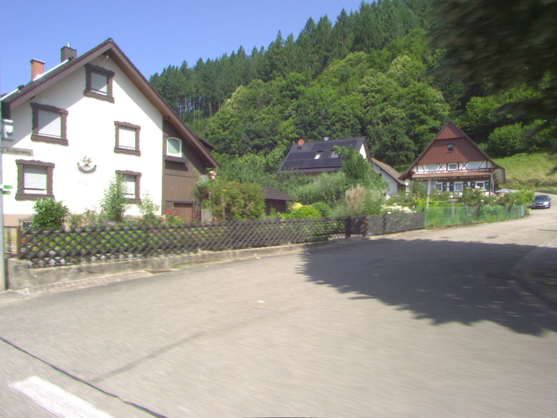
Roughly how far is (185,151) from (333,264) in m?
15.0

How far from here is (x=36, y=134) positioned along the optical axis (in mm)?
15375

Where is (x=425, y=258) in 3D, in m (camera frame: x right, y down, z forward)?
(3.99, 1.31, 9.21)

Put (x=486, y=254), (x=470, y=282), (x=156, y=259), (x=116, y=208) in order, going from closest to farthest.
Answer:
1. (x=470, y=282)
2. (x=156, y=259)
3. (x=486, y=254)
4. (x=116, y=208)

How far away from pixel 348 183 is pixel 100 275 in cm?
1559

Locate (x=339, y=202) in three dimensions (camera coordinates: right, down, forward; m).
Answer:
(3.63, -0.36, 20.21)

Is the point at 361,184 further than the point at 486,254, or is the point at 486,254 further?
the point at 361,184

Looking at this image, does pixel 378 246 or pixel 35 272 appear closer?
pixel 35 272

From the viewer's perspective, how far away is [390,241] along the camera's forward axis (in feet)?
43.9

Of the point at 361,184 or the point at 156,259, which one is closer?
the point at 156,259

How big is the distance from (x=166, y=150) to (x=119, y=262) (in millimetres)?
13125

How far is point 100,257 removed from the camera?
7.90 meters

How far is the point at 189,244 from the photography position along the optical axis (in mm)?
9108

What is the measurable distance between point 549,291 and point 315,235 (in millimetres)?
7303

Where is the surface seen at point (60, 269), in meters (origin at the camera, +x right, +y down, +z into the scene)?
(-4.71, 1.26, 7.43)

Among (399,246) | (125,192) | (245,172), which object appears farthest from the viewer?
(245,172)

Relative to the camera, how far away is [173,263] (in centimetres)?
889

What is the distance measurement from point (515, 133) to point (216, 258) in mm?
79487

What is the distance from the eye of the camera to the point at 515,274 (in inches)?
277

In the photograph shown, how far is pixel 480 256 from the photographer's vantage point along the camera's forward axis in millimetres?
9336

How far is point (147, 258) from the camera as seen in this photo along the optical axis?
8.54 meters

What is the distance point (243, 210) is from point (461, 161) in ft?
124

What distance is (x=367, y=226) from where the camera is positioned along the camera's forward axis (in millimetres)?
13837
